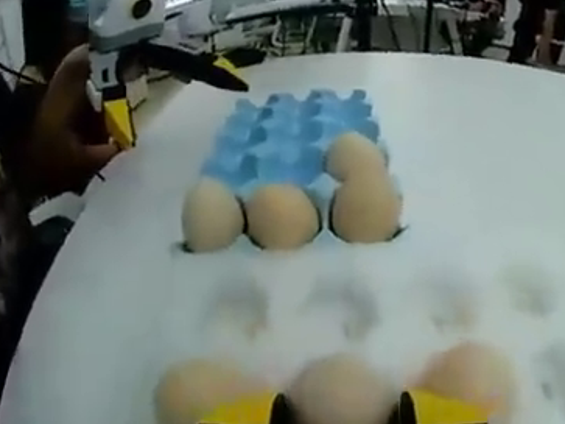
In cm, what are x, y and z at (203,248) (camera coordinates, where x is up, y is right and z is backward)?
(-2.0, -4.6, -18.7)

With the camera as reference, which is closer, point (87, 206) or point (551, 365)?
point (551, 365)

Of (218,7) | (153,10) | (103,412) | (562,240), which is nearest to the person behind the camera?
(103,412)

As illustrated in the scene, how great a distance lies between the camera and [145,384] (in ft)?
0.514

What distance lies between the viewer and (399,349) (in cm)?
12.5

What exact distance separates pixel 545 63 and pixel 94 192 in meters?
2.439

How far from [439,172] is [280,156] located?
13.7 cm

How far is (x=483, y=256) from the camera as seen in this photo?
0.185 meters

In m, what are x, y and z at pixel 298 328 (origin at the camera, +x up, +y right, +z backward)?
(-0.052, 0.006, -0.143)

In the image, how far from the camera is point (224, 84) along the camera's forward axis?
0.337 metres

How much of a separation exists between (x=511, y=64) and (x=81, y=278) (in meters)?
0.814

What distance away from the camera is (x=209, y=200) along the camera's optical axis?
191mm

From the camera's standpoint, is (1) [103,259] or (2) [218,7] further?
(2) [218,7]

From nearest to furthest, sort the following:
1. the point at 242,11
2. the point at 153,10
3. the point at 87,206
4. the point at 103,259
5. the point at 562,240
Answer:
the point at 562,240 → the point at 103,259 → the point at 153,10 → the point at 87,206 → the point at 242,11

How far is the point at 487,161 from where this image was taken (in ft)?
0.877

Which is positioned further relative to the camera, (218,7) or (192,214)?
(218,7)

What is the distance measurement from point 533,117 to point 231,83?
0.388 meters

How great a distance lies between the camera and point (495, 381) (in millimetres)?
87

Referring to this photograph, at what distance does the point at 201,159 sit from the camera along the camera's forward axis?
1.094 ft

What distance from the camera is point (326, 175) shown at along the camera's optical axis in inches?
8.30

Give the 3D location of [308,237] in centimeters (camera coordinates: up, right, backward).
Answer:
(-1.4, 1.4, -17.9)

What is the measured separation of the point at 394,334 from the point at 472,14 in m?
2.222

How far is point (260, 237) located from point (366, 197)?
0.062 m
